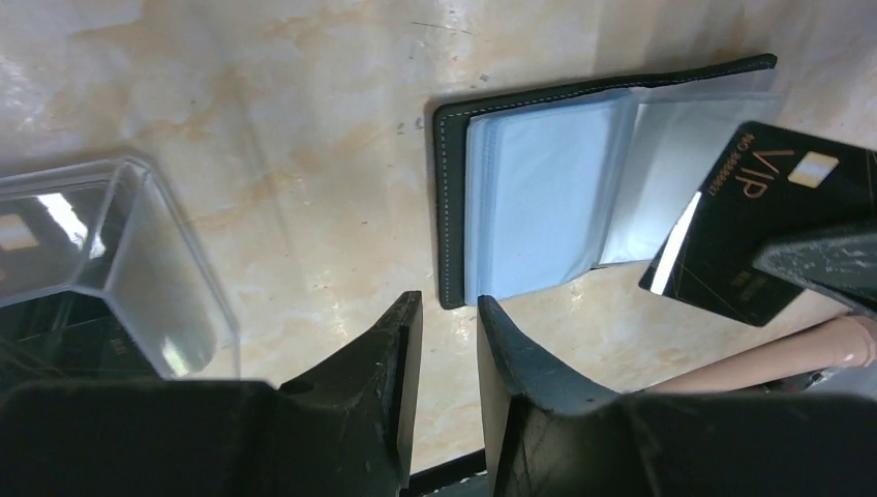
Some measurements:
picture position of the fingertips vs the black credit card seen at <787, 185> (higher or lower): Lower.
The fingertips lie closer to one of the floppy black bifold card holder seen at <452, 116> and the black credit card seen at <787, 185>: the floppy black bifold card holder.
